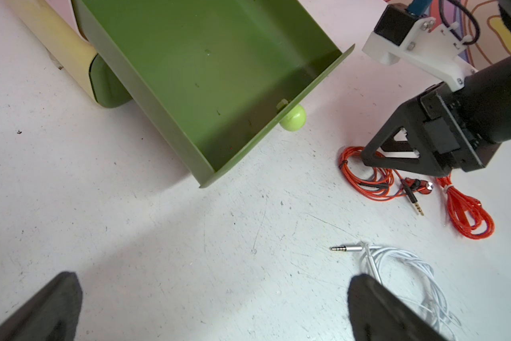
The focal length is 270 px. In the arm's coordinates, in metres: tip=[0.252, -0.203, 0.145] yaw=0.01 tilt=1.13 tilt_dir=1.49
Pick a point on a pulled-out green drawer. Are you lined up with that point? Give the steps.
Pulled-out green drawer: pixel (204, 35)
Going straight down, the gripper lands at: (186, 323)
Gap right in the picture: about -0.006 m (measured in the arm's xy plane; from this camera angle, the point appears right of the landing spot)
Gap up in the picture: about 0.223 m
Picture right, in the arm's axes = (cos(yaw), sin(yaw)) = (cos(0.01), sin(0.01)) = (1.000, 0.010)
Picture up, in the arm's axes = (-sin(yaw), cos(yaw)) = (-0.010, 1.000)
Move = gap right * picture right + gap up * picture up = -0.006 * (1.000, 0.010) + 0.223 * (-0.010, 1.000) = (-0.008, 0.223) m
Target = tip + move = (0.252, -0.203) + (-0.008, 0.223) = (0.244, 0.020) m
Distance to move = sqrt((-0.008)^2 + 0.223^2) = 0.223 m
Lined up (within 0.02 m)? 0.223 >= 0.02, so no
